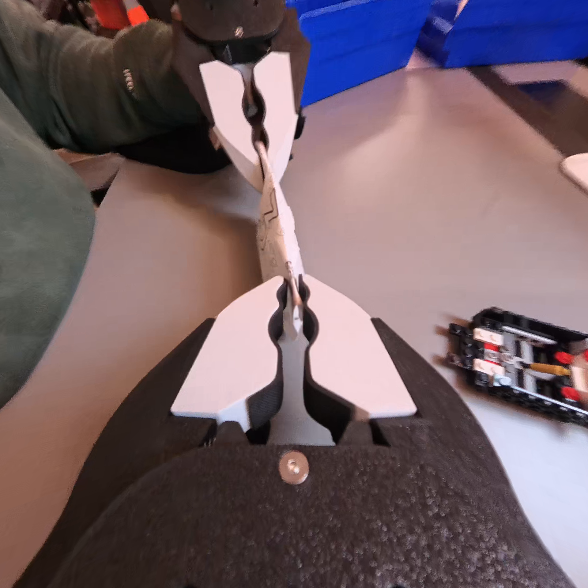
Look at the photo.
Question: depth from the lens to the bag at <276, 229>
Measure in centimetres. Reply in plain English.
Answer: 15.0 centimetres or so.

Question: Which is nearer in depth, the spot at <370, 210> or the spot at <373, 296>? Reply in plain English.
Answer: The spot at <373, 296> is closer to the camera.

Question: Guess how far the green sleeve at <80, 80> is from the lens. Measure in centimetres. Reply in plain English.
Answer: Looks like 27.3 centimetres.

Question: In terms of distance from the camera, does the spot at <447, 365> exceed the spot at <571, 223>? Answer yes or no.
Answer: no

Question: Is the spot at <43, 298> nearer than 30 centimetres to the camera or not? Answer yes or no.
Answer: yes

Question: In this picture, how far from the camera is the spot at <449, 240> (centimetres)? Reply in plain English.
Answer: The camera is 23.8 centimetres from the spot at <449, 240>.

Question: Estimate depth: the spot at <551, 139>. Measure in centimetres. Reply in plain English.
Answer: Its depth is about 32.4 centimetres.

